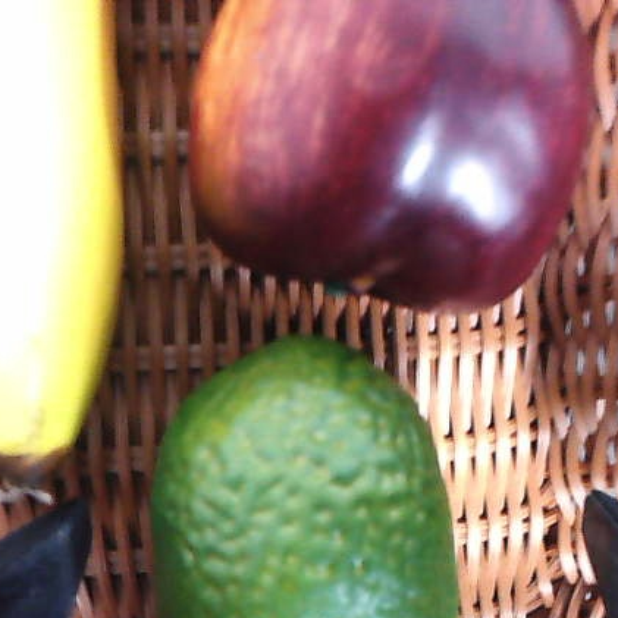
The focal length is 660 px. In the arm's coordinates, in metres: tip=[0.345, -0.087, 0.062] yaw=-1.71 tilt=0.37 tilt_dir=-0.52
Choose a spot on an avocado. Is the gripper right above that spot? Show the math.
Avocado: pixel (304, 558)
Spot straight below the gripper: (345, 512)
Gap right in the image ≈ -0.009 m
Gap up in the image ≈ 0.000 m
Image right, in the arm's axes = (cos(yaw), sin(yaw)) = (cos(-1.71), sin(-1.71)) = (-0.139, -0.990)
Image up, in the arm's axes = (-sin(yaw), cos(yaw)) = (0.990, -0.139)
Move = gap right * image right + gap up * image up = -0.009 * (-0.139, -0.990) + 0.000 * (0.990, -0.139) = (0.001, 0.009) m
Target = tip + move = (0.345, -0.087) + (0.001, 0.009) = (0.346, -0.078) m
Length of the move = sqrt(0.001^2 + 0.009^2) = 0.009 m
Lined up (within 0.02 m)? 0.009 < 0.02, so yes
